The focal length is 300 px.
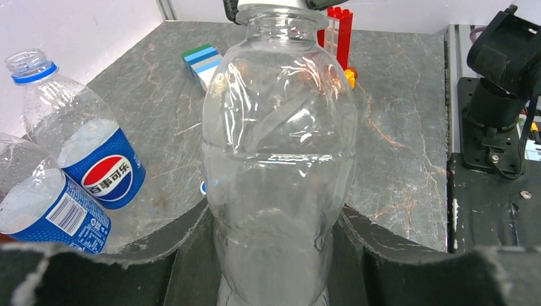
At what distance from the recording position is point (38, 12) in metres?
0.563

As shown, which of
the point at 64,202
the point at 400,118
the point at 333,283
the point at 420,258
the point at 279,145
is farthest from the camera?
the point at 400,118

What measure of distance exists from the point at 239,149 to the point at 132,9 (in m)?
0.831

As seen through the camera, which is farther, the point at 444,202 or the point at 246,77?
the point at 444,202

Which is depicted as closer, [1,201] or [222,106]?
[222,106]

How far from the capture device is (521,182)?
352 millimetres

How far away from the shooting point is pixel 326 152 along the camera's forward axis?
0.284ft

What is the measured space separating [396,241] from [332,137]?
3.4 centimetres

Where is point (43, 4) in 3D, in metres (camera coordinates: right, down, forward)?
(-0.430, -0.281, 0.569)

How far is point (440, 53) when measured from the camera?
0.562m

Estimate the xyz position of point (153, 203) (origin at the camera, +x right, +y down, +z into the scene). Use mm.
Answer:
(-160, 69, 407)

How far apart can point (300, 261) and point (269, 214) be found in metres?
0.018

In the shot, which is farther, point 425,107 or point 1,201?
point 425,107

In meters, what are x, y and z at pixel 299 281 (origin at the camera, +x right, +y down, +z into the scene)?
(0.009, 0.040, 0.092)

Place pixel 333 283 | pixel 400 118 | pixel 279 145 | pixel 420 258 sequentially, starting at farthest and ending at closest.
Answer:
1. pixel 400 118
2. pixel 333 283
3. pixel 279 145
4. pixel 420 258

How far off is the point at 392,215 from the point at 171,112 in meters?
0.404

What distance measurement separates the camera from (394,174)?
1.272 ft

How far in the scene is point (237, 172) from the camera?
0.085 meters

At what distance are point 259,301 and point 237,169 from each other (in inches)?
1.77

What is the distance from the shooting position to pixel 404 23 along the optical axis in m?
0.643

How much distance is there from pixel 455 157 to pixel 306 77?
0.389 meters

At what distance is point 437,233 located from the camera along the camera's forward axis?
32.7 cm

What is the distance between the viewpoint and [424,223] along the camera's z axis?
0.337 meters
